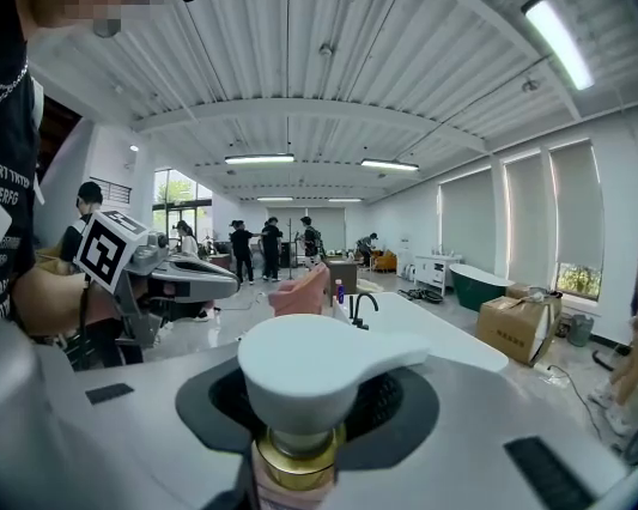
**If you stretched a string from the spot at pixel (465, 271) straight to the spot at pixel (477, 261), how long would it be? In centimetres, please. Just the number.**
59

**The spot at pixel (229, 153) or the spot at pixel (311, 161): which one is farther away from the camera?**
spot at pixel (311, 161)

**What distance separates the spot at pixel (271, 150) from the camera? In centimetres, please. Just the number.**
296

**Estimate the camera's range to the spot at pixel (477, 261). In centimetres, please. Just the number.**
299

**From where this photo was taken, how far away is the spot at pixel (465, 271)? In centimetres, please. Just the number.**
278

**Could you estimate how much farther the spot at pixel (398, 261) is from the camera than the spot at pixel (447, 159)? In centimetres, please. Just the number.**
218

